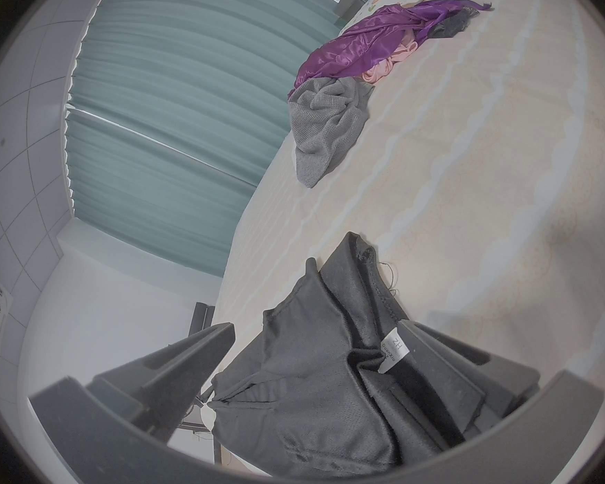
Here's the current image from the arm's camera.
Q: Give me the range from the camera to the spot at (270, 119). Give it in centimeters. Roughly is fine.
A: 123
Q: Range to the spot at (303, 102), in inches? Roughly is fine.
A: 10
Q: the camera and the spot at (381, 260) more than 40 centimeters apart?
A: No.
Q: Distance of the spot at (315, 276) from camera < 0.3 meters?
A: Yes.
